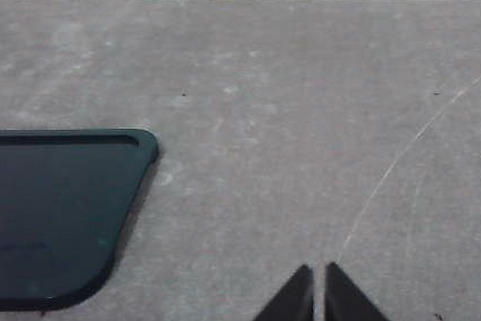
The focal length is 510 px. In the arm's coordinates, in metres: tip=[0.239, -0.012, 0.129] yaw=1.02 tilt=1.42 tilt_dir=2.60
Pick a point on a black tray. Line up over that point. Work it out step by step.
Black tray: pixel (28, 217)
Going straight down, the gripper lands: below the picture
Gap right in the picture ≈ -0.175 m
Gap up in the picture ≈ 0.154 m
Picture right, in the arm's axes = (cos(yaw), sin(yaw)) = (cos(1.02), sin(1.02)) = (0.523, 0.852)
Picture up, in the arm's axes = (-sin(yaw), cos(yaw)) = (-0.852, 0.523)
Move = gap right × picture right + gap up × picture up = -0.175 × (0.523, 0.852) + 0.154 × (-0.852, 0.523) = (-0.223, -0.069) m
New position = tip + move = (0.239, -0.012) + (-0.223, -0.069) = (0.016, -0.081) m
Length of the move = √((-0.223)² + (-0.069)²) = 0.233 m
Lined up to begin with (within 0.02 m)? 0.233 ≥ 0.02, so no
